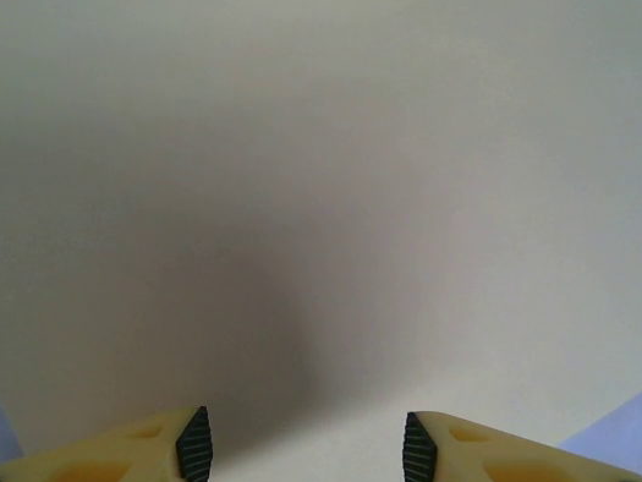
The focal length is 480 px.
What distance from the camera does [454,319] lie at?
12.1 centimetres

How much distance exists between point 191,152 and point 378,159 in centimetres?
4.1

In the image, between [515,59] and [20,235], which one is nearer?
[20,235]

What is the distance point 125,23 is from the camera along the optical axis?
86 millimetres

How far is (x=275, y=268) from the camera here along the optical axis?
0.102 meters

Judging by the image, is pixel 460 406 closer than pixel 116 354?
No

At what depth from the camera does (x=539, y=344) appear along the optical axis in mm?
133

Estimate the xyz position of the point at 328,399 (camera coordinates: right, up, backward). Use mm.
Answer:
(2, -37, -110)

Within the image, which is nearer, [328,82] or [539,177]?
[328,82]

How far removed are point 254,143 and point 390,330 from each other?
0.175 ft

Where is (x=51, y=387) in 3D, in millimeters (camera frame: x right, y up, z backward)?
(-50, -27, -87)

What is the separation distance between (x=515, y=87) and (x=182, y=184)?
84 millimetres

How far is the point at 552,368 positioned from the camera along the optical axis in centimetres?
13.6

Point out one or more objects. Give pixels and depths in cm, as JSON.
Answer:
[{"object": "paper", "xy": [312, 204], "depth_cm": 10.4}]

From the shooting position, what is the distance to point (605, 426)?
148 millimetres

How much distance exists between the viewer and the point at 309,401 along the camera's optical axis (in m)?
0.108

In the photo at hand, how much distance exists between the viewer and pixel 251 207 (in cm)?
9.8
